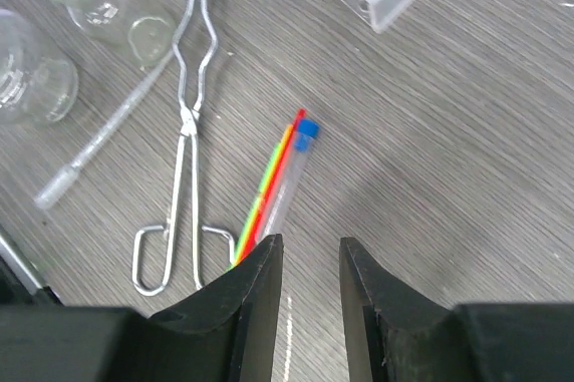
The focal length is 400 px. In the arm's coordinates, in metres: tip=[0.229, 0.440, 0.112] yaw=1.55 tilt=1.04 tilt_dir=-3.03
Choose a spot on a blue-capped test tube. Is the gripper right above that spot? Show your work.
Blue-capped test tube: at (306, 132)
Spot straight below the gripper: (347, 249)
Offset right in the picture ≈ -0.021 m
Offset up in the picture ≈ 0.072 m
Picture right, in the arm's axes = (cos(yaw), sin(yaw)) = (cos(1.55), sin(1.55)) = (0.021, 1.000)
Picture up, in the arm's axes = (-sin(yaw), cos(yaw)) = (-1.000, 0.021)
Move = offset right · picture right + offset up · picture up = -0.021 · (0.021, 1.000) + 0.072 · (-1.000, 0.021) = (-0.072, -0.019) m
New position = tip + move = (0.229, 0.440) + (-0.072, -0.019) = (0.157, 0.421) m
Length of the move = √((-0.072)² + (-0.019)²) = 0.074 m
Lined up (within 0.02 m)? 0.074 ≥ 0.02, so no
